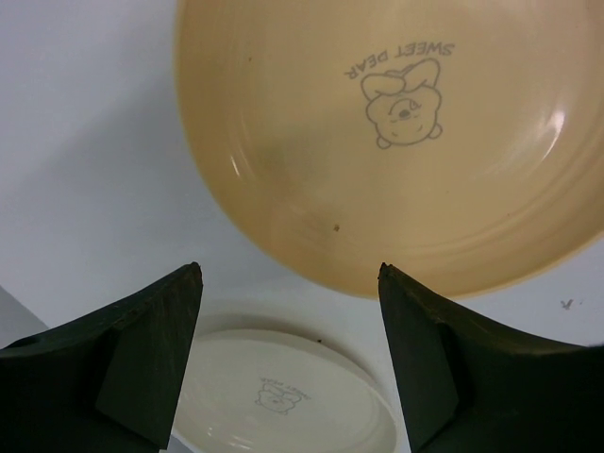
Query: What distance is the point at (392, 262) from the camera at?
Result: 8.3 in.
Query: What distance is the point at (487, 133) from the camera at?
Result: 6.6 in.
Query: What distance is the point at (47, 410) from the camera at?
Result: 2.5 in.
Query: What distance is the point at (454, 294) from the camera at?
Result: 7.6 in.
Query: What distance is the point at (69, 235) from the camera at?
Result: 9.9 in.
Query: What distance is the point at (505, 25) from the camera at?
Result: 5.7 in.
